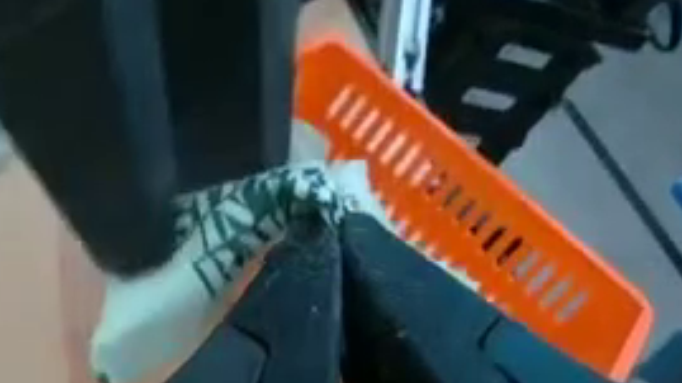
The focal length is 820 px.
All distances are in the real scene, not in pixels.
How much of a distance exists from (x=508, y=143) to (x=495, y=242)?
361 millimetres

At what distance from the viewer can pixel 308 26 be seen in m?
0.438

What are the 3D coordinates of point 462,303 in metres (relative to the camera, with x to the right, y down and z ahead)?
(0.011, 0.010, 0.082)

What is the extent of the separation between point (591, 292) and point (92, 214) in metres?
0.223

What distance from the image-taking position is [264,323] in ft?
0.249

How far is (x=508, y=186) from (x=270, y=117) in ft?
0.595

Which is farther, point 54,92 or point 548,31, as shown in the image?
point 548,31

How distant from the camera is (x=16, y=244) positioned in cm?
25.2

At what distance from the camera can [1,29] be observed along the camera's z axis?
0.345ft

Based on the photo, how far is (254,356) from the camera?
7.0 centimetres

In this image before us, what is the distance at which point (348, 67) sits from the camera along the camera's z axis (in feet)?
1.046

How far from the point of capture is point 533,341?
0.074 meters

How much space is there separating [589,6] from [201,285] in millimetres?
545

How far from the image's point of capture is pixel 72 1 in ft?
0.333

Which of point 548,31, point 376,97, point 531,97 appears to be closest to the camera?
point 376,97

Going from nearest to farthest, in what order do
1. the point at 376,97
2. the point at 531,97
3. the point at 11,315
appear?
the point at 11,315 → the point at 376,97 → the point at 531,97

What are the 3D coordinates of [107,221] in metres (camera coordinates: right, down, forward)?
(-0.031, 0.004, 0.108)

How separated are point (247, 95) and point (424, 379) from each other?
7.5 cm

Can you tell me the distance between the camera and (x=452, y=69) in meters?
0.587

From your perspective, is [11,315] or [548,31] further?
[548,31]

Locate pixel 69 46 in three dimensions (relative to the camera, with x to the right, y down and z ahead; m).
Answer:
(-0.036, -0.019, 0.103)
